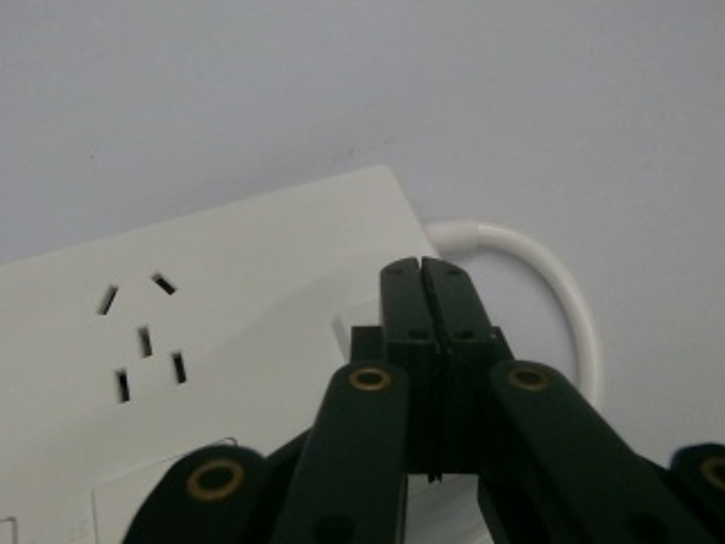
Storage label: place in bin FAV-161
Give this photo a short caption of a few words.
Robot gripper above a power strip
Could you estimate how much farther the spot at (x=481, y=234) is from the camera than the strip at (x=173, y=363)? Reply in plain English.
Around 3.8 cm, I think.
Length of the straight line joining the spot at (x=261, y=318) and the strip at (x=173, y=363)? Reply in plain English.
Close to 2.3 cm.
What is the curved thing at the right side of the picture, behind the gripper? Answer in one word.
Cable
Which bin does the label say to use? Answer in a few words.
Bin FAV-161
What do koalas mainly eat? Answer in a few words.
Eucalyptus leaves
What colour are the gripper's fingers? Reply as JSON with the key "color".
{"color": "black"}
